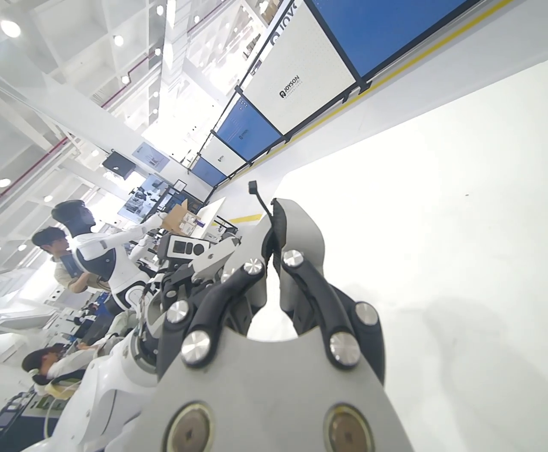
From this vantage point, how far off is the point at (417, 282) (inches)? Approx. 9.4 in
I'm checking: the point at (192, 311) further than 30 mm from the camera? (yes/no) Yes
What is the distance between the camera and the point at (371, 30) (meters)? Approx. 1.715 m
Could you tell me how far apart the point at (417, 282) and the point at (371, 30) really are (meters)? Approx. 2.342 m
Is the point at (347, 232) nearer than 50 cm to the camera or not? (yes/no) Yes
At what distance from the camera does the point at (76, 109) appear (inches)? Approx. 108.7 in
